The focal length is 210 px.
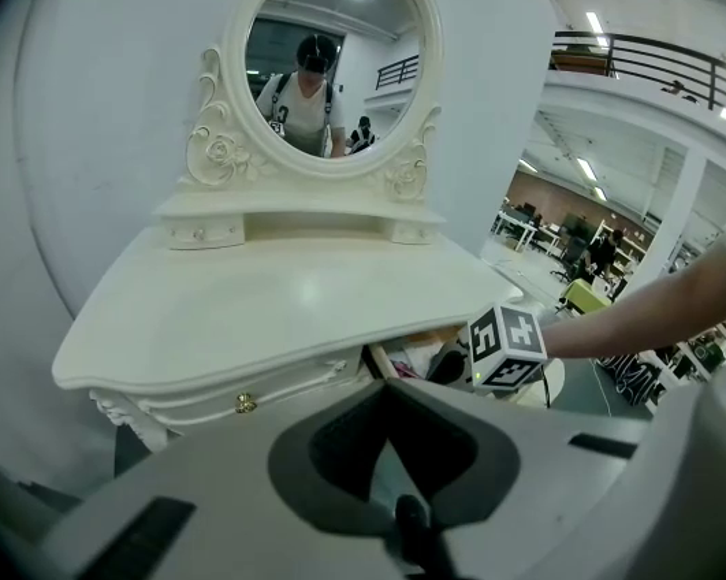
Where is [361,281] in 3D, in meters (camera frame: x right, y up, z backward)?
(-0.003, 0.017, -0.405)

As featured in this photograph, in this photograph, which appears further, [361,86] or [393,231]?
[361,86]

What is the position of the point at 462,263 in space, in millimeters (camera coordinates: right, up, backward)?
(299, 79, -575)

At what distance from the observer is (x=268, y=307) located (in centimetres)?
30.5

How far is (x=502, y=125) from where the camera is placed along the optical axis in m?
0.58

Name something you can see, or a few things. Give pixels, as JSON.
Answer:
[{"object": "mirror shelf", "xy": [298, 222]}]

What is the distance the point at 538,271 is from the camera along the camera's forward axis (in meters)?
3.46

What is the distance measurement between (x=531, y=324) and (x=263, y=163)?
0.60m

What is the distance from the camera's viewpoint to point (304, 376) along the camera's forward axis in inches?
12.80

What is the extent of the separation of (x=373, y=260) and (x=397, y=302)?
15.0cm

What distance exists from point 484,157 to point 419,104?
396 millimetres

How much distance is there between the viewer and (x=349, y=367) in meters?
0.37

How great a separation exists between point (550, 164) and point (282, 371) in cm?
585.0

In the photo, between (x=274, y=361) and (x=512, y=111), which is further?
(x=512, y=111)

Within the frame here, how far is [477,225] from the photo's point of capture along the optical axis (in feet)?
2.90

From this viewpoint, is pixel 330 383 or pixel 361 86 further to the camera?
pixel 361 86

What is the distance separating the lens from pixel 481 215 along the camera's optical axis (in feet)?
2.80

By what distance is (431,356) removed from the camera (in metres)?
0.45
